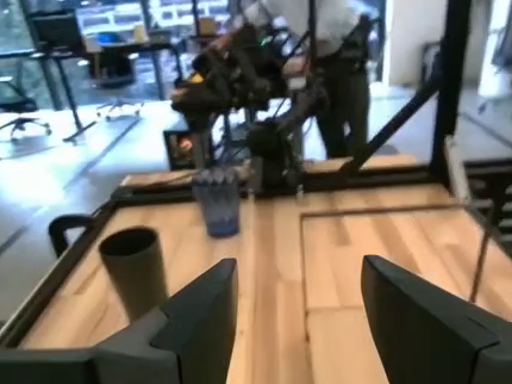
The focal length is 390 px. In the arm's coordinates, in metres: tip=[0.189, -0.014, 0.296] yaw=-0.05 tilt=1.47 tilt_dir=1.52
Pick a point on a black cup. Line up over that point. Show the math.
Black cup: at (141, 291)
Going straight down, the gripper lands: below the picture
Offset right in the picture: about -0.172 m
Offset up in the picture: about 0.299 m
Picture right, in the arm's axes = (cos(yaw), sin(yaw)) = (cos(-0.05), sin(-0.05)) = (0.999, -0.050)
Picture up, in the arm's axes = (-sin(yaw), cos(yaw)) = (0.050, 0.999)
Move = offset right * picture right + offset up * picture up = -0.172 * (0.999, -0.050) + 0.299 * (0.050, 0.999) = (-0.157, 0.307) m
Target = tip + move = (0.189, -0.014) + (-0.157, 0.307) = (0.032, 0.293) m
Length of the move = sqrt((-0.157)^2 + 0.307^2) = 0.345 m
Lined up before the move (within 0.02 m)? 0.345 >= 0.02, so no
